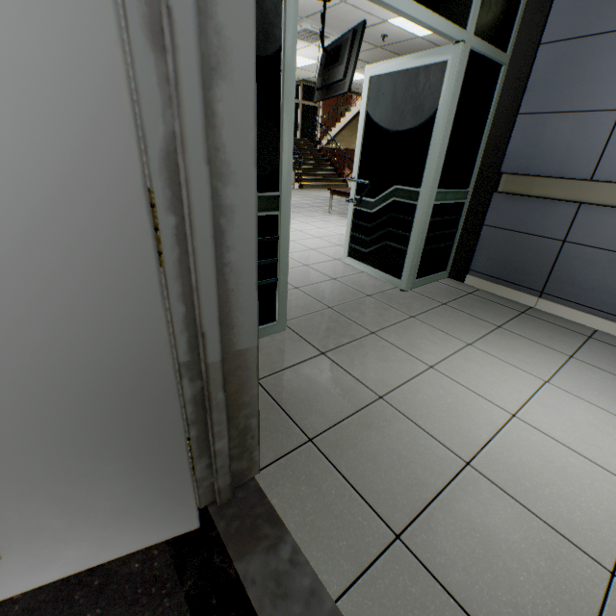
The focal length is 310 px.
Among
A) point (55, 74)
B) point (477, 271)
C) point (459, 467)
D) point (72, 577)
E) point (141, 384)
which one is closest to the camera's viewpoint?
point (55, 74)

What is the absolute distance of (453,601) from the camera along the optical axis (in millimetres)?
939

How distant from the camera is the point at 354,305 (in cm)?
276

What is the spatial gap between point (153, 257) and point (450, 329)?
2368 millimetres

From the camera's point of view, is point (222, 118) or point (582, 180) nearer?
point (222, 118)

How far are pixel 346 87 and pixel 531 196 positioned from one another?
328 cm

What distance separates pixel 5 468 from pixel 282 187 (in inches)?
64.7

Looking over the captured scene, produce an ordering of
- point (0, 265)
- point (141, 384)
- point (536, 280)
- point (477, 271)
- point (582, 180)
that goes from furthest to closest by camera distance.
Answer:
point (477, 271) → point (536, 280) → point (582, 180) → point (141, 384) → point (0, 265)

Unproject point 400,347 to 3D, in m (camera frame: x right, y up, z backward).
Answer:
(0.66, -0.28, -2.19)

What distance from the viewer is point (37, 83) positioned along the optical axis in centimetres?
46

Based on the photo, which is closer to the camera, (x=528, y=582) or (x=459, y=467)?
(x=528, y=582)

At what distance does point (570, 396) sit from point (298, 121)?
17.3 m

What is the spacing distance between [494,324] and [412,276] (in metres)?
0.86

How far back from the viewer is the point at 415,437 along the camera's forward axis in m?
1.49

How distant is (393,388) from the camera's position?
5.89 feet

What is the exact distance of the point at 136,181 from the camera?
0.56 m

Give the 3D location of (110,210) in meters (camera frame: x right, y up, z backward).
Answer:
(-0.36, 0.18, -0.57)

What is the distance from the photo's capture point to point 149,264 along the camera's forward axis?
635 millimetres

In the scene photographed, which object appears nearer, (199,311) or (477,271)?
(199,311)

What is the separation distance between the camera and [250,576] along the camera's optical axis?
3.16 ft

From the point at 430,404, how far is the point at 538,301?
2.05m

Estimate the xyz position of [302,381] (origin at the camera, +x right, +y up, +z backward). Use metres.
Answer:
(-0.03, -0.43, -1.80)

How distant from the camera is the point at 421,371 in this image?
196cm
